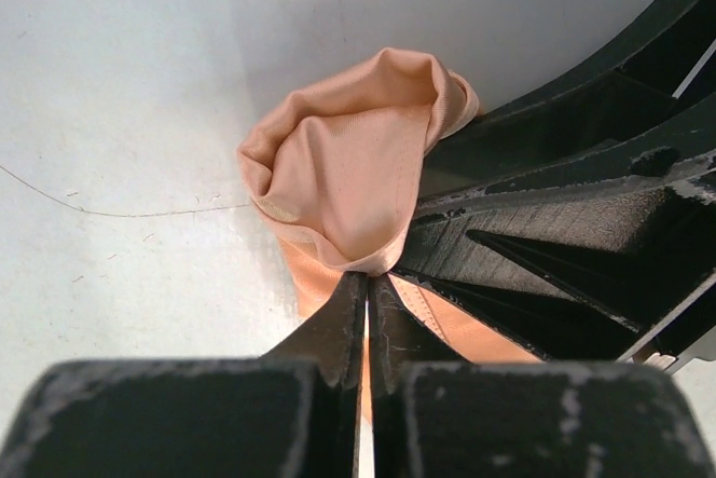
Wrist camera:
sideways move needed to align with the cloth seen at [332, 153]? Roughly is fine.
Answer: 0.01 m left
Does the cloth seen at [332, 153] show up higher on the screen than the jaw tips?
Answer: yes
